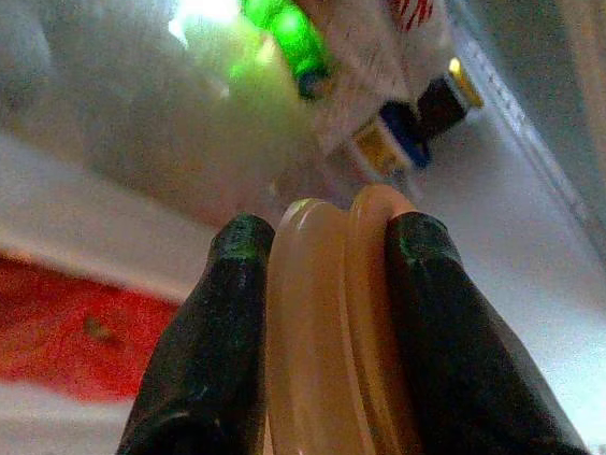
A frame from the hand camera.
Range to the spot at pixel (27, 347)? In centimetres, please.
Around 26.1 centimetres.
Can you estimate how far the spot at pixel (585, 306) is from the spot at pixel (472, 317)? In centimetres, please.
That's roughly 37.7 centimetres.
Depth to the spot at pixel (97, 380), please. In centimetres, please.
Approximately 27.8 centimetres.
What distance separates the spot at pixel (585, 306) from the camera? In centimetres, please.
Depth: 37.3 centimetres.
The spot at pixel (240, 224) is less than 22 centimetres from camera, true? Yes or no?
yes
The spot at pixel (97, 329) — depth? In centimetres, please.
Close to 26.9 centimetres.
